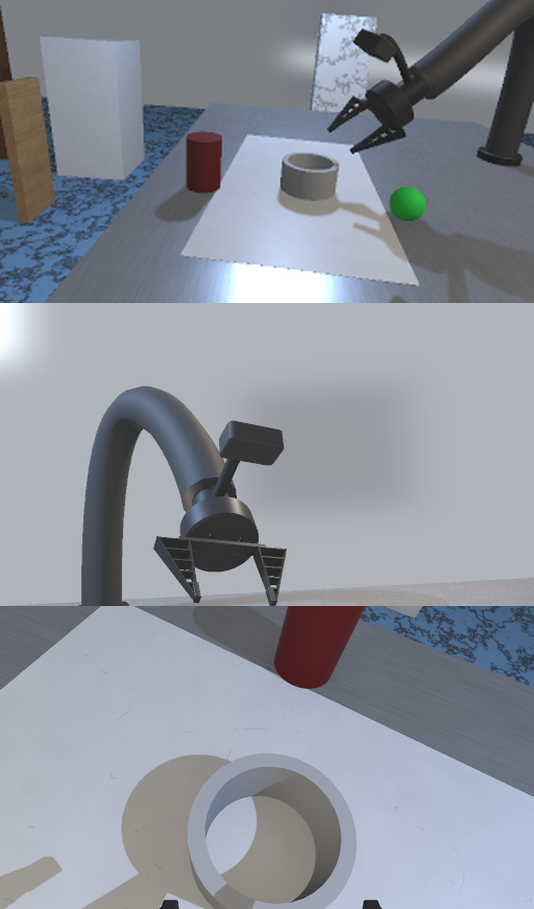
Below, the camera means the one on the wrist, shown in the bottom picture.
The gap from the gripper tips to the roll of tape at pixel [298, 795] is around 0.102 m.
